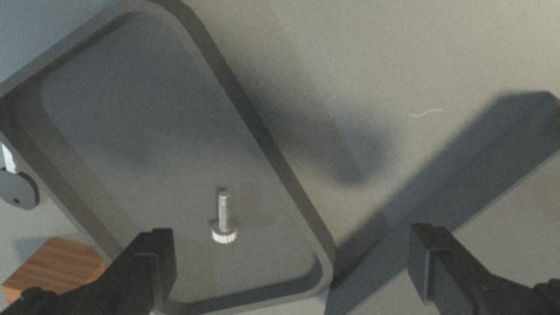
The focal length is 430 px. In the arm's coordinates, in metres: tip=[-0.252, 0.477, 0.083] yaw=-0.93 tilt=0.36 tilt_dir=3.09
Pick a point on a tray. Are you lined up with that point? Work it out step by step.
Tray: pixel (166, 157)
Where the gripper would land: (322, 156)
Error right in the picture ~ -0.073 m
Error up in the picture ~ -0.008 m
Picture right, in the arm's axes = (cos(yaw), sin(yaw)) = (cos(-0.93), sin(-0.93)) = (0.598, -0.802)
Picture up, in the arm's axes = (-sin(yaw), cos(yaw)) = (0.802, 0.598)
Move = error right * picture right + error up * picture up = -0.073 * (0.598, -0.802) + (-0.008) * (0.802, 0.598) = (-0.050, 0.054) m
New position = tip + move = (-0.252, 0.477) + (-0.050, 0.054) = (-0.302, 0.531) m
Length of the move = sqrt((-0.050)**2 + 0.054**2) = 0.074 m
Lined up (within 0.02 m)? 0.074 >= 0.02, so no
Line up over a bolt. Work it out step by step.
Bolt: pixel (224, 226)
Where the gripper would land: (322, 156)
Error right in the picture ~ -0.044 m
Error up in the picture ~ -0.038 m
Picture right, in the arm's axes = (cos(yaw), sin(yaw)) = (cos(-0.93), sin(-0.93)) = (0.598, -0.802)
Picture up, in the arm's axes = (-sin(yaw), cos(yaw)) = (0.802, 0.598)
Move = error right * picture right + error up * picture up = -0.044 * (0.598, -0.802) + (-0.038) * (0.802, 0.598) = (-0.057, 0.013) m
New position = tip + move = (-0.252, 0.477) + (-0.057, 0.013) = (-0.309, 0.490) m
Length of the move = sqrt((-0.057)**2 + 0.013**2) = 0.058 m
Lined up before the move (within 0.02 m)? 0.058 >= 0.02, so no
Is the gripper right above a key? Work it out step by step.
Key: pixel (17, 185)
Where the gripper would land: (322, 156)
Error right in the picture ~ -0.169 m
Error up in the picture ~ -0.036 m
Picture right, in the arm's axes = (cos(yaw), sin(yaw)) = (cos(-0.93), sin(-0.93)) = (0.598, -0.802)
Picture up, in the arm's axes = (-sin(yaw), cos(yaw)) = (0.802, 0.598)
Move = error right * picture right + error up * picture up = -0.169 * (0.598, -0.802) + (-0.036) * (0.802, 0.598) = (-0.130, 0.114) m
New position = tip + move = (-0.252, 0.477) + (-0.130, 0.114) = (-0.382, 0.591) m
Length of the move = sqrt((-0.130)**2 + 0.114**2) = 0.173 m
Lined up (within 0.02 m)? 0.173 >= 0.02, so no
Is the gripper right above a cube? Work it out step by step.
Cube: pixel (55, 269)
Where the gripper would land: (322, 156)
Error right in the picture ~ -0.145 m
Error up in the picture ~ -0.077 m
Picture right, in the arm's axes = (cos(yaw), sin(yaw)) = (cos(-0.93), sin(-0.93)) = (0.598, -0.802)
Picture up, in the arm's axes = (-sin(yaw), cos(yaw)) = (0.802, 0.598)
Move = error right * picture right + error up * picture up = -0.145 * (0.598, -0.802) + (-0.077) * (0.802, 0.598) = (-0.148, 0.070) m
New position = tip + move = (-0.252, 0.477) + (-0.148, 0.070) = (-0.400, 0.547) m
Length of the move = sqrt((-0.148)**2 + 0.070**2) = 0.164 m
Lined up (within 0.02 m)? 0.164 >= 0.02, so no
